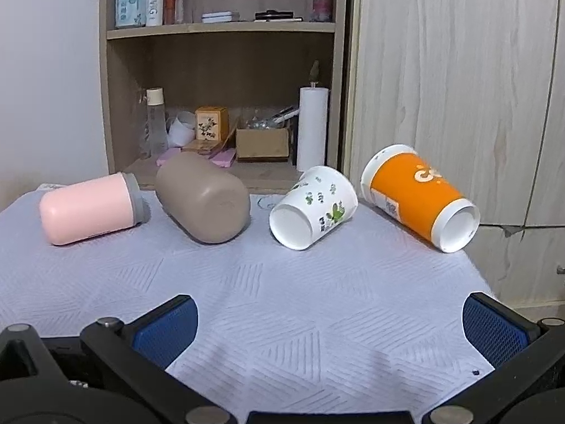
### From the viewpoint of someone standing in front of the camera but facing toward the lens, on which side, right or left, does the pink tumbler sit relative to the orange cup? Answer in JSON.
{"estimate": "right"}

### If I stand where the camera is, which way do I move my hand to go from the pink tumbler to the orange cup, right or left? Answer in JSON.
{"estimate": "right"}

